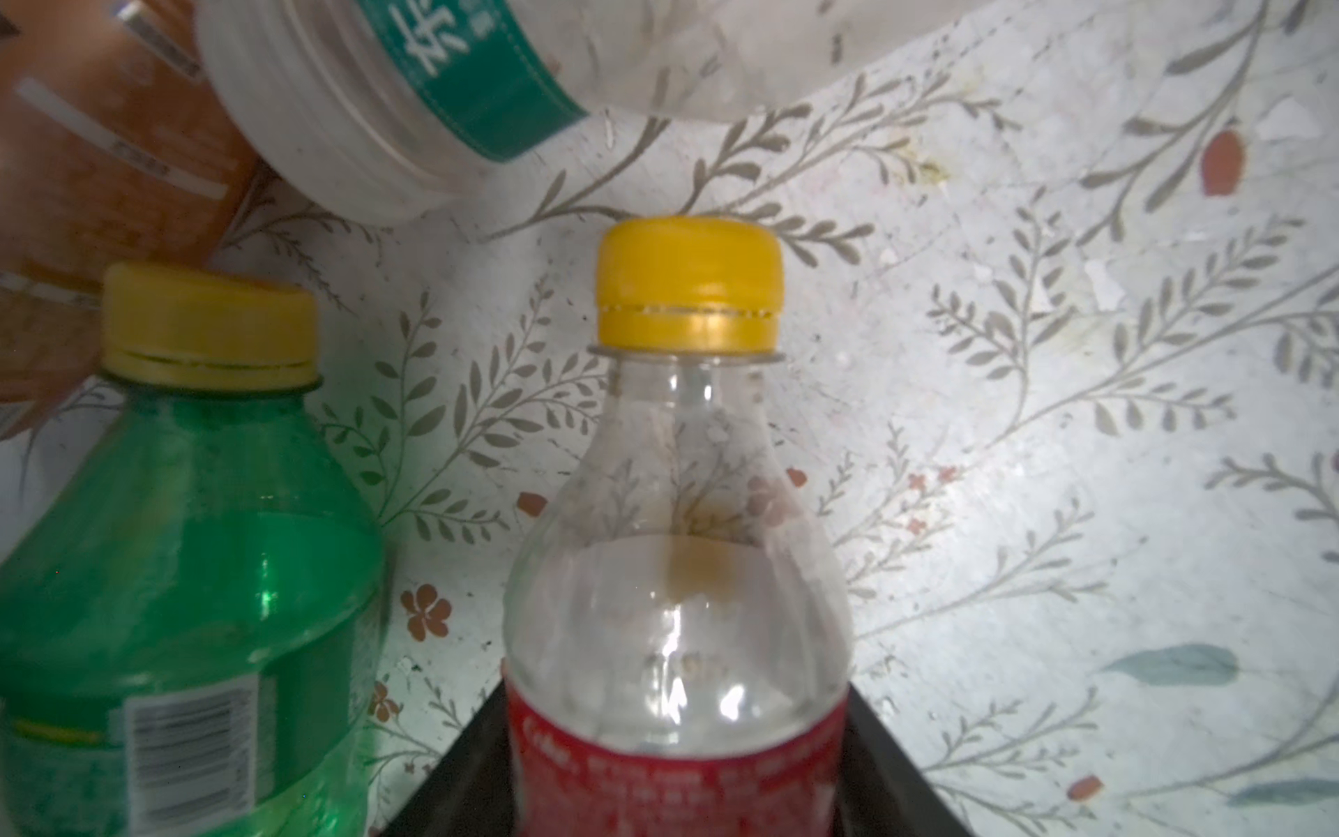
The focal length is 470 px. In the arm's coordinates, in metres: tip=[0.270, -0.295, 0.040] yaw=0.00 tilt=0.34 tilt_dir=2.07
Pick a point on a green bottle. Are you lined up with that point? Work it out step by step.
Green bottle: pixel (192, 579)
Spot straight below the gripper: (684, 610)
Gap right in the picture ≈ -0.083 m
Gap up in the picture ≈ 0.025 m
Picture right, in the arm's axes = (cos(yaw), sin(yaw)) = (cos(0.00), sin(0.00)) = (1.000, 0.000)
Picture up, in the arm's axes = (-sin(yaw), cos(yaw)) = (0.000, 1.000)
Move = gap right × picture right + gap up × picture up = -0.083 × (1.000, 0.000) + 0.025 × (0.000, 1.000) = (-0.083, 0.025) m
Target = tip + move = (0.270, -0.295) + (-0.083, 0.025) = (0.187, -0.270) m
Length of the move = √((-0.083)² + 0.025²) = 0.087 m
Lined up (within 0.02 m)? 0.087 ≥ 0.02, so no
